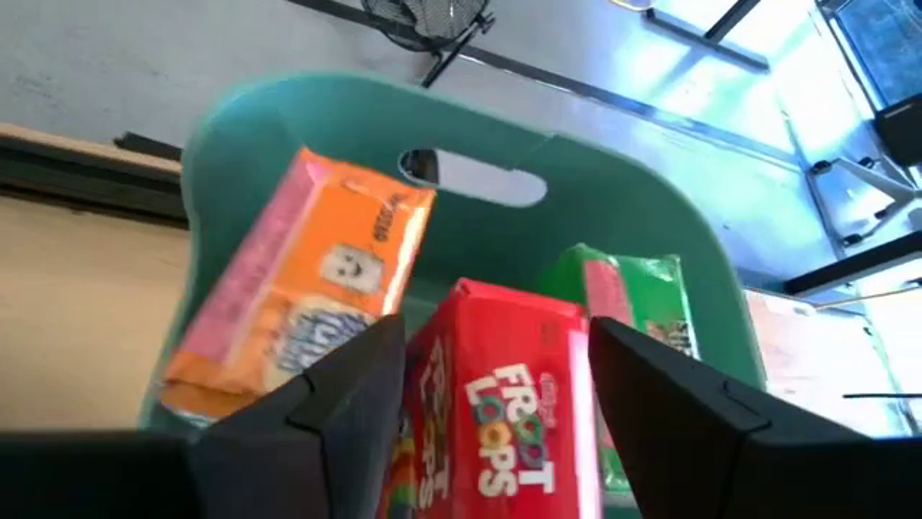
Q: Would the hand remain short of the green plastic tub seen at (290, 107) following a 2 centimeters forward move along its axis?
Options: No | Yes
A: Yes
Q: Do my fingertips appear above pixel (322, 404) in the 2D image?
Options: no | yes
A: yes
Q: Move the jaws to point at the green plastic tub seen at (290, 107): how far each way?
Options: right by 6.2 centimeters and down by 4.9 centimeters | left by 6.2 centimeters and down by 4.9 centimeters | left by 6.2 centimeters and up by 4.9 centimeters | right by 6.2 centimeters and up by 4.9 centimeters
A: left by 6.2 centimeters and up by 4.9 centimeters
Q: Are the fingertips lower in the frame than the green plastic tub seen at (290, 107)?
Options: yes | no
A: yes
